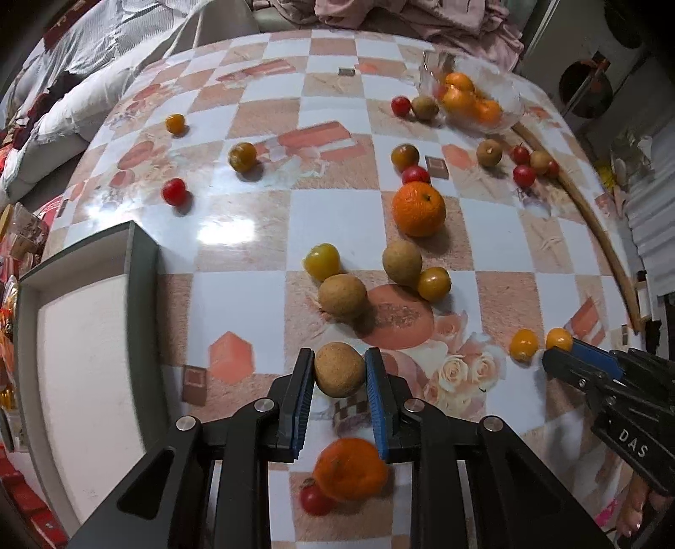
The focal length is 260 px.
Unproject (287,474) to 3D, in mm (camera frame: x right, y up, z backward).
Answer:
(-32, -113, -127)

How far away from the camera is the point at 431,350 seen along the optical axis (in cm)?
15.3

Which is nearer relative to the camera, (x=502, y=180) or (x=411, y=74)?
(x=502, y=180)

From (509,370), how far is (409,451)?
0.427 feet

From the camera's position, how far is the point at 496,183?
0.641ft

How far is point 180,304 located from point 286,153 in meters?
0.14

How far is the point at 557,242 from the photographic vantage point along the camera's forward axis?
18.4 centimetres

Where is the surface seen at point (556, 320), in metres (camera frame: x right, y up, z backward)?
(0.183, -0.027, -0.163)

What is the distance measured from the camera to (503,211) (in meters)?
0.19

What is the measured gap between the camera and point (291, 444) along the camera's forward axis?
69 millimetres

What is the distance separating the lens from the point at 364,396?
0.469 ft

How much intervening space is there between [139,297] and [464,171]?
268mm

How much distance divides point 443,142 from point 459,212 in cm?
8.1

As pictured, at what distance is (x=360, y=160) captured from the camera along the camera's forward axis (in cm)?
18.9

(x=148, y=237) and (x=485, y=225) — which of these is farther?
(x=485, y=225)

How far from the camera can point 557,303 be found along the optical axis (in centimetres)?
16.7

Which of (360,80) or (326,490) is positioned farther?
(360,80)

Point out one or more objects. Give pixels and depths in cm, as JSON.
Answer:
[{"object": "red tomato", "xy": [314, 500], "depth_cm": 10.9}, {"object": "brown round fruit", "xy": [338, 368], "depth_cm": 11.0}]
